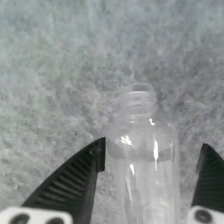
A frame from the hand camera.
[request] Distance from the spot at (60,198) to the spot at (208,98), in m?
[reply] About 0.099 metres.
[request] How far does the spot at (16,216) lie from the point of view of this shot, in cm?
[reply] About 7.5 centimetres.
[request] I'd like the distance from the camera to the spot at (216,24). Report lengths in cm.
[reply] About 10.7 centimetres.
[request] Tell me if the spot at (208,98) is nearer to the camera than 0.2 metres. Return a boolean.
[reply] True
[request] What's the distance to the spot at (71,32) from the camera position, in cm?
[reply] About 12.1 centimetres.
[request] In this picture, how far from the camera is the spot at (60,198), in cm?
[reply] About 8.7 centimetres.
